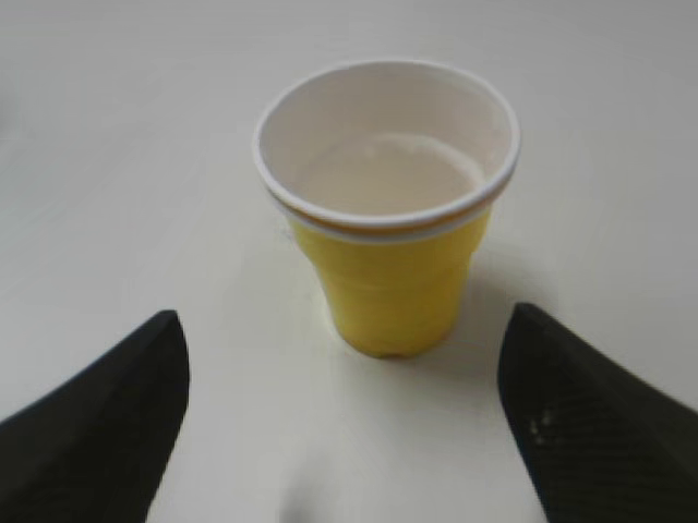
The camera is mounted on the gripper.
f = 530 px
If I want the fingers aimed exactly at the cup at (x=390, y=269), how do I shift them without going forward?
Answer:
Translate 1.1 cm to the right and 1.2 cm up.
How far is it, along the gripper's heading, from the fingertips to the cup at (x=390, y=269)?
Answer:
1.8 cm from the fingertips.
